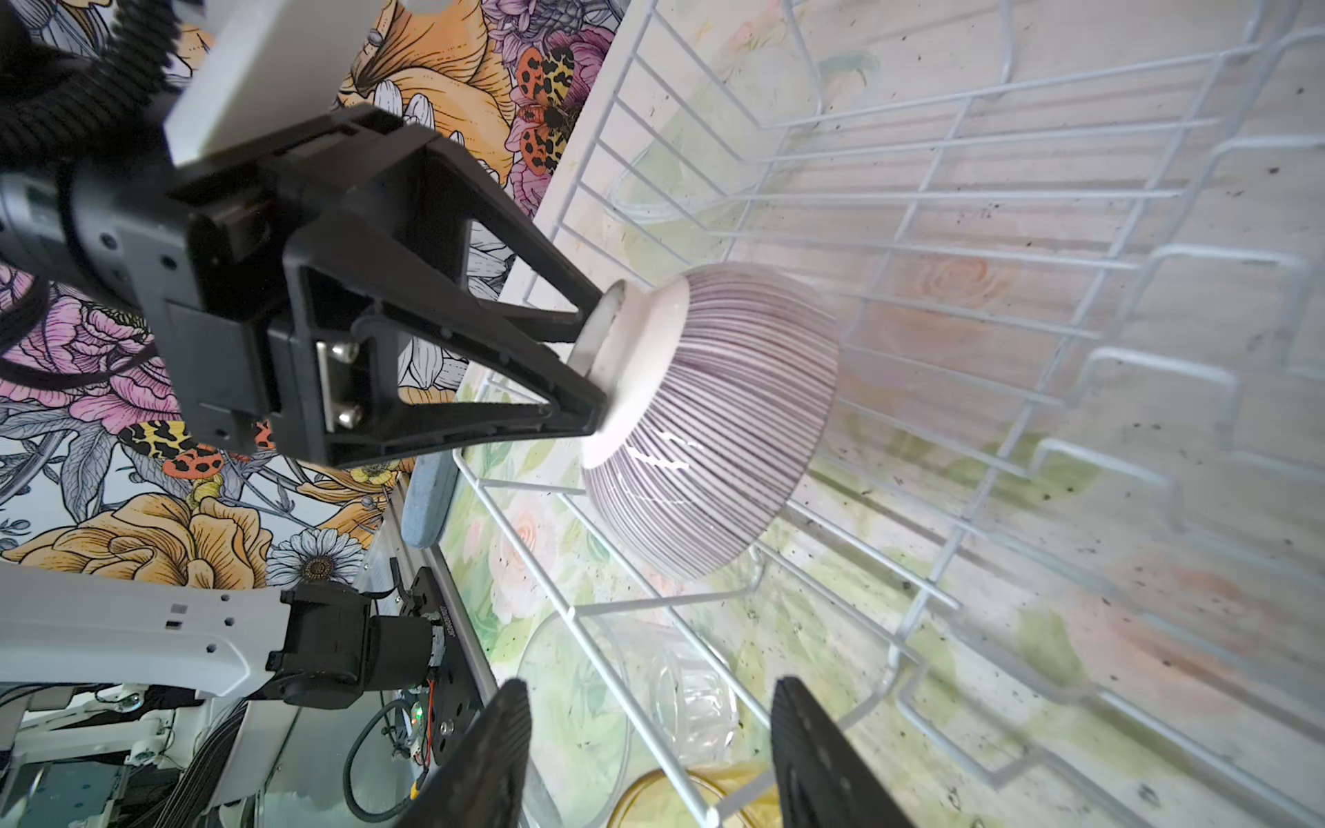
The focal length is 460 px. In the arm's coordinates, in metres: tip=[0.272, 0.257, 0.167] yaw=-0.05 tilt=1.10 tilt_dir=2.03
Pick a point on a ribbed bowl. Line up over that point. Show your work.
Ribbed bowl: at (692, 487)
Going straight down, the gripper lands at: (894, 681)
Error right in the picture ≈ 0.000 m
Error up in the picture ≈ 0.048 m
Picture right, in the arm's axes = (cos(yaw), sin(yaw)) = (cos(-0.05), sin(-0.05)) = (0.999, -0.050)
Picture up, in the arm's axes = (-sin(yaw), cos(yaw)) = (0.050, 0.999)
Move = error right × picture right + error up × picture up = 0.000 × (0.999, -0.050) + 0.048 × (0.050, 0.999) = (0.002, 0.048) m
Target = tip + move = (0.272, 0.257) + (0.002, 0.048) = (0.274, 0.305) m
Length of the move = √(0.002² + 0.048²) = 0.048 m
Lined up already (within 0.02 m)? 0.048 ≥ 0.02, so no
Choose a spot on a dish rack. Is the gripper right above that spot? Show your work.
Dish rack: at (1000, 199)
Going straight down, the gripper lands at: (894, 681)
Error right in the picture ≈ 0.089 m
Error up in the picture ≈ 0.195 m
Picture right, in the arm's axes = (cos(yaw), sin(yaw)) = (cos(-0.05), sin(-0.05)) = (0.999, -0.050)
Picture up, in the arm's axes = (-sin(yaw), cos(yaw)) = (0.050, 0.999)
Move = error right × picture right + error up × picture up = 0.089 × (0.999, -0.050) + 0.195 × (0.050, 0.999) = (0.099, 0.190) m
Target = tip + move = (0.272, 0.257) + (0.099, 0.190) = (0.371, 0.447) m
Length of the move = √(0.099² + 0.190²) = 0.214 m
Lined up (within 0.02 m)? 0.214 ≥ 0.02, so no
